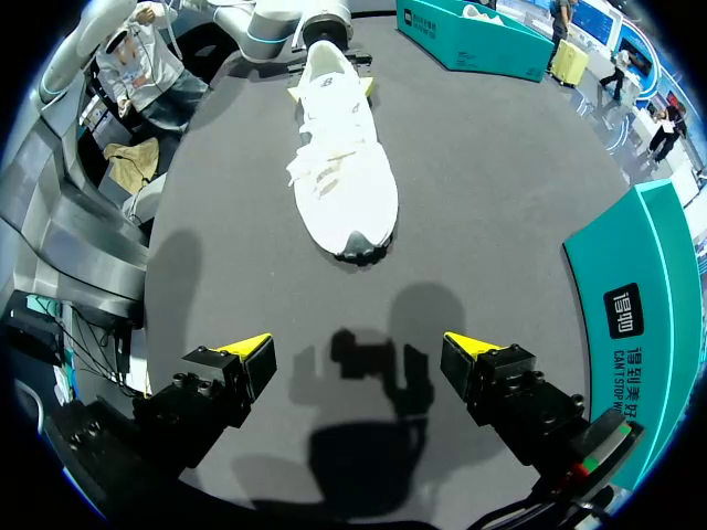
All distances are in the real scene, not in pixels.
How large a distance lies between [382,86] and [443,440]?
0.518 meters

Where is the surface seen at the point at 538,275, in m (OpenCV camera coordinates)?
(0.205, 0.024, 0.207)

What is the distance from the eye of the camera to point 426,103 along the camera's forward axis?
31.5cm

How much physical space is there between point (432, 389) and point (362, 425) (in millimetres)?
75

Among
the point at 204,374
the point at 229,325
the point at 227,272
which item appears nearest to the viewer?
the point at 204,374

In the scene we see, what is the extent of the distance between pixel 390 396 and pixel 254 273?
19.3cm

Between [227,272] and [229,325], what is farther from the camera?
[227,272]

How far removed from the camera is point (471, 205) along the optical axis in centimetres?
24.5

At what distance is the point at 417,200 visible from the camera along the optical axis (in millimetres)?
254

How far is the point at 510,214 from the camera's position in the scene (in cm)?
23.5

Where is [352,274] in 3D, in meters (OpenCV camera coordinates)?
(-0.005, 0.020, 0.233)

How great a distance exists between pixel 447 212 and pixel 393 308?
122mm

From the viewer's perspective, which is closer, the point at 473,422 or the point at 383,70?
the point at 473,422

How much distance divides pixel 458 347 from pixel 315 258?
0.177m

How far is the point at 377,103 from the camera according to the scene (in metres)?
0.324

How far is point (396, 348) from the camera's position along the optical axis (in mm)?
204

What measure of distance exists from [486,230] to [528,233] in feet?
0.199

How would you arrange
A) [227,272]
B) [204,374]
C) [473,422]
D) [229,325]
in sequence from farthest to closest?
1. [227,272]
2. [229,325]
3. [473,422]
4. [204,374]

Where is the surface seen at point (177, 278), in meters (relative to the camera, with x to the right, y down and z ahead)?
(-0.254, 0.035, 0.255)

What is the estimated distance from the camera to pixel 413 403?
0.183 metres

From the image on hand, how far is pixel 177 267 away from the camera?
0.261 metres

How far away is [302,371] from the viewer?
0.204 metres

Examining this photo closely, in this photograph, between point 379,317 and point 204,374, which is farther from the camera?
point 379,317
